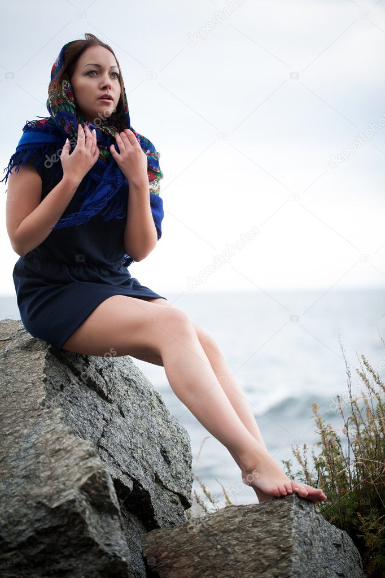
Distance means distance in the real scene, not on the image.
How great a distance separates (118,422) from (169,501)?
0.50m

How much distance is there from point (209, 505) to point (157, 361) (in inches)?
148

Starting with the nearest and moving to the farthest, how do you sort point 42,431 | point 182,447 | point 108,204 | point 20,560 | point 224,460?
point 20,560 < point 42,431 < point 108,204 < point 182,447 < point 224,460

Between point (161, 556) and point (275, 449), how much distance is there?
6.71 metres

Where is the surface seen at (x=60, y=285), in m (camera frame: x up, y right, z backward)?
(0.02, -0.67, -2.65)

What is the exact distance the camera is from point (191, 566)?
2.12 metres

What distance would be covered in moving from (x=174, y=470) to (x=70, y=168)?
1756 millimetres

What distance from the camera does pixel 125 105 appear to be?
2938 millimetres

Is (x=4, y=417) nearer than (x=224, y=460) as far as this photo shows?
Yes

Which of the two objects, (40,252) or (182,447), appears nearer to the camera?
(40,252)

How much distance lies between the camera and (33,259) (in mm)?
2736

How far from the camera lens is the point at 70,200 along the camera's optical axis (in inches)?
102

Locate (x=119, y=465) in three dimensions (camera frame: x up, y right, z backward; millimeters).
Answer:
(-867, -360, -2598)

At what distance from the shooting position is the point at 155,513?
2668mm

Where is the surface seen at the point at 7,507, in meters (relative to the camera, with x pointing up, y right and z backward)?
(-0.76, -0.65, -1.85)

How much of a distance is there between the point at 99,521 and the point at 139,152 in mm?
1772

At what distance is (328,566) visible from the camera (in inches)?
85.6

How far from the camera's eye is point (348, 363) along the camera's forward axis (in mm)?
3545

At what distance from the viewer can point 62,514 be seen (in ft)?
5.82

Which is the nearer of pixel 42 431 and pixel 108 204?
pixel 42 431

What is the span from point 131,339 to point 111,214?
27.5 inches

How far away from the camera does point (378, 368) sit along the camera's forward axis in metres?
3.22

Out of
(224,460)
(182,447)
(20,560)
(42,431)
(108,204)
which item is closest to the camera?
(20,560)
